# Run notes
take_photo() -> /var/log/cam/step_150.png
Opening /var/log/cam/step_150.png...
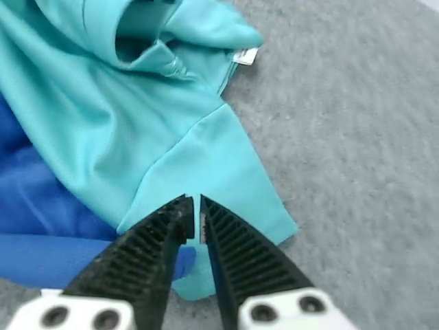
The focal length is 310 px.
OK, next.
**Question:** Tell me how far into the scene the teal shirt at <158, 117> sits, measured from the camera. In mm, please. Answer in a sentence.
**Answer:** The teal shirt at <158, 117> has a depth from the camera of 184 millimetres.

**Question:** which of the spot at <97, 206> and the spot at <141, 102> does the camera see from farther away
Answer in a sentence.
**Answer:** In this photo, of the spot at <97, 206> and the spot at <141, 102>, the more distant one is the spot at <141, 102>.

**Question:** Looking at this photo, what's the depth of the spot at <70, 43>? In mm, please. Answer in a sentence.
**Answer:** Judging by eye, the spot at <70, 43> is 161 millimetres from the camera.

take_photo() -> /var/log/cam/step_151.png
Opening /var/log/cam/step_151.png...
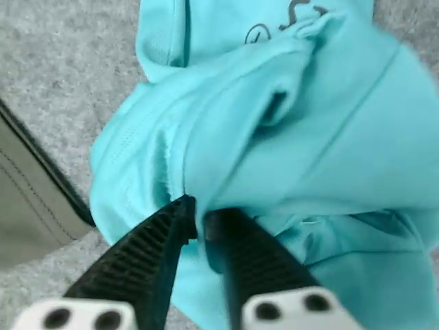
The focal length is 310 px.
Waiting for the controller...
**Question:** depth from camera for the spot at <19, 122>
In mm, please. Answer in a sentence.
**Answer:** Measured from the camera, the spot at <19, 122> is 149 millimetres away.

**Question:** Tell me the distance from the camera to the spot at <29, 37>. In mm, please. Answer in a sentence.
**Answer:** The estimated depth of the spot at <29, 37> from the camera is 138 millimetres.

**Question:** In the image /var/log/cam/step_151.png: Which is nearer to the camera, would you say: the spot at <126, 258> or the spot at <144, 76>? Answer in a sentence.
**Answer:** Between the spot at <144, 76> and the spot at <126, 258>, the nearer to the camera turns out to be the spot at <126, 258>.

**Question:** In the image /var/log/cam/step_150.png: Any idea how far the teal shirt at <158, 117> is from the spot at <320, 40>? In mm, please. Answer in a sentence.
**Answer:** A string stretched from the teal shirt at <158, 117> to the spot at <320, 40> would measure 196 millimetres.

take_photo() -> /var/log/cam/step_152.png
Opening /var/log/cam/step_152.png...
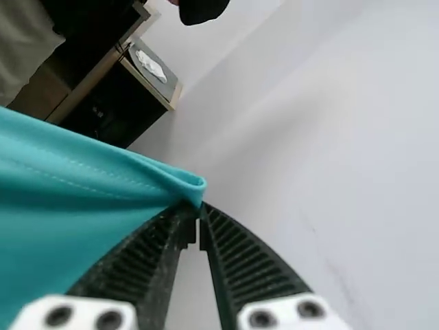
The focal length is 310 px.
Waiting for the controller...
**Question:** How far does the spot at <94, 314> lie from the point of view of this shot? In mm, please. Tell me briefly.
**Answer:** The spot at <94, 314> sits 71 millimetres from the camera.

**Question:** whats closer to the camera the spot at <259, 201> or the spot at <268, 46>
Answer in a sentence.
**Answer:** Comparing the spot at <259, 201> with the spot at <268, 46>, the nearer to the camera is the spot at <259, 201>.

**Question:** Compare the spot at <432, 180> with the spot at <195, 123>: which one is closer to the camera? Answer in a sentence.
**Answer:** Weighing the spot at <432, 180> against the spot at <195, 123> for camera distance, the nearer is the spot at <432, 180>.

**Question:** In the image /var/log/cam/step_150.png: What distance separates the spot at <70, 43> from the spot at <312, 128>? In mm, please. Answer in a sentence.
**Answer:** Between the spot at <70, 43> and the spot at <312, 128>, the distance is 182 millimetres.

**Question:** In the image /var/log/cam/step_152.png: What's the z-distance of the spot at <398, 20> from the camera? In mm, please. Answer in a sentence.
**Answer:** The z-distance from the camera to the spot at <398, 20> is 772 millimetres.

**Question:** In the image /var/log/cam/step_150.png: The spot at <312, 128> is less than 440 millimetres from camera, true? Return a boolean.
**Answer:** true

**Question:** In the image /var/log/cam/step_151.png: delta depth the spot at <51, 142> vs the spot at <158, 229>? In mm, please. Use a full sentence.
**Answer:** The depth of the spot at <51, 142> minus the depth of the spot at <158, 229> comes out to 43 millimetres.

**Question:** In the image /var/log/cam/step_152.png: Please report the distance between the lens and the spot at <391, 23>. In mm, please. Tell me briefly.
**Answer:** The scene depth at the spot at <391, 23> is 781 millimetres.

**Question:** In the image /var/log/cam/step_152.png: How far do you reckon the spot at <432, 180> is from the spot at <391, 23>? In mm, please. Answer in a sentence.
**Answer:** From the spot at <432, 180> to the spot at <391, 23> it is 462 millimetres.

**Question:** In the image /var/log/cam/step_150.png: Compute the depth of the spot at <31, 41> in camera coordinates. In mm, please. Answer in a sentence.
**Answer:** The estimated depth of the spot at <31, 41> from the camera is 143 millimetres.

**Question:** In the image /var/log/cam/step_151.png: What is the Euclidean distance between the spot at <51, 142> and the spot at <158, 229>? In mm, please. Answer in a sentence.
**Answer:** The straight-line distance between the spot at <51, 142> and the spot at <158, 229> is 81 millimetres.

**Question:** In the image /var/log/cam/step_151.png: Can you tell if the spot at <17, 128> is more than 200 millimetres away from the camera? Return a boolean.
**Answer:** false

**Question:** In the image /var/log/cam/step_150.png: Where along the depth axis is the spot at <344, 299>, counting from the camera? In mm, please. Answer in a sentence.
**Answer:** From where the picture was taken, the spot at <344, 299> is about 209 millimetres away.

